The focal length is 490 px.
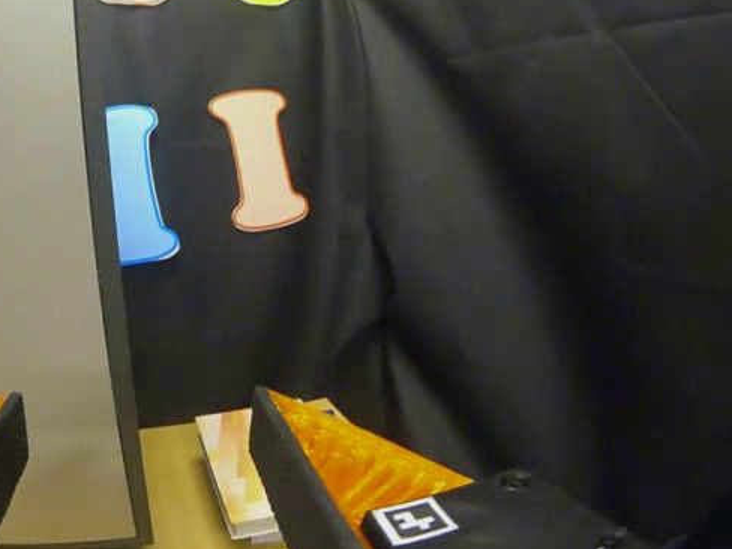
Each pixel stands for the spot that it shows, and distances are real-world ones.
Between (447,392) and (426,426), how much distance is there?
119 millimetres

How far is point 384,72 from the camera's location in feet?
3.178

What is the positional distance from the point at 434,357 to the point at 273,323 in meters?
0.351

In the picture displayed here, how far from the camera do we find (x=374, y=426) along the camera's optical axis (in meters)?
1.138

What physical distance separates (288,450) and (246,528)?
0.469 meters

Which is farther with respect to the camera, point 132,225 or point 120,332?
point 132,225

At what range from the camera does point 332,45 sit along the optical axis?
0.997 m

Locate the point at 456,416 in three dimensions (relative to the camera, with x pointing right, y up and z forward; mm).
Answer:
(219, -331, 972)

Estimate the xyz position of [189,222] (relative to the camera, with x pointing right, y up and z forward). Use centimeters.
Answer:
(-32.1, 10.7, 82.1)

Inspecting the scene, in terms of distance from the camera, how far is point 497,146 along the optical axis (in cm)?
80.1

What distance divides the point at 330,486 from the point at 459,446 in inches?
37.84

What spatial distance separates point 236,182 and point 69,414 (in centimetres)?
67.3

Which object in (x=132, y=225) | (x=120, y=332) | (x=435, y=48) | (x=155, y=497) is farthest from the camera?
(x=435, y=48)

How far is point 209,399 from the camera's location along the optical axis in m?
0.927

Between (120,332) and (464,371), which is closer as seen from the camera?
(120,332)

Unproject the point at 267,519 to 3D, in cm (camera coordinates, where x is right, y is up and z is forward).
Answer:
(-7.4, -32.5, 49.0)

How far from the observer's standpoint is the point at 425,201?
94.5 cm

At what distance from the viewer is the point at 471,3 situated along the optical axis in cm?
73.0

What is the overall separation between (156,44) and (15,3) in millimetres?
654

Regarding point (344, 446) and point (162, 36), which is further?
point (162, 36)

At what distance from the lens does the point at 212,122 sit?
0.836 m

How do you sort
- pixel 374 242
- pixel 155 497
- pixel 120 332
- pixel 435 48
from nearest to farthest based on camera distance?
1. pixel 120 332
2. pixel 155 497
3. pixel 435 48
4. pixel 374 242

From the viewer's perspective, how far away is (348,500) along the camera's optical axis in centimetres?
10.0
